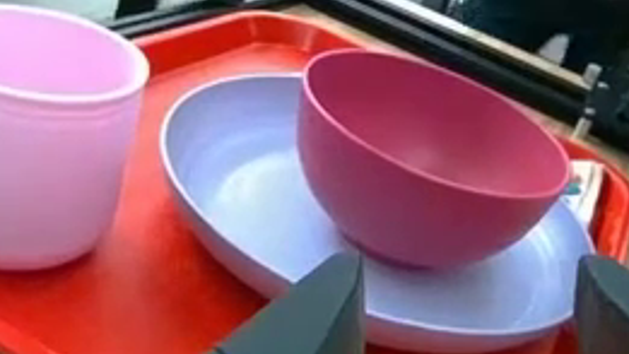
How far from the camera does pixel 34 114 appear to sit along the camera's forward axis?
297 mm

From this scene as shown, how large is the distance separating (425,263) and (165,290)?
0.401 feet

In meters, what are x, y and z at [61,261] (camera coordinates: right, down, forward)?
(-0.105, 0.035, 0.346)

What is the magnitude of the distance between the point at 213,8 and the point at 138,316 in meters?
0.378

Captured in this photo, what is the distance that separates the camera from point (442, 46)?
773mm

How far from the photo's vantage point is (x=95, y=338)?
32.5cm

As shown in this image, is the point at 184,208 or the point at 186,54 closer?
the point at 184,208

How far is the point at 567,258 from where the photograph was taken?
17.14 inches

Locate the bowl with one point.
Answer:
(432,155)

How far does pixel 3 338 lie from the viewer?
0.943ft

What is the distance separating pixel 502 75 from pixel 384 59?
1.094ft

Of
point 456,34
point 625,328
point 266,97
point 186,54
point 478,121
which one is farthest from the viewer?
point 456,34

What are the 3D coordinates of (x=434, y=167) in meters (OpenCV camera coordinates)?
(0.073, -0.006, 0.465)

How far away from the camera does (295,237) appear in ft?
1.376

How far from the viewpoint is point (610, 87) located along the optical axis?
2.423 ft

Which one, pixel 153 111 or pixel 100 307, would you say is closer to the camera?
pixel 100 307

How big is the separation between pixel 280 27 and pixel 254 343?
61.3 cm

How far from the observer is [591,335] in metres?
0.094
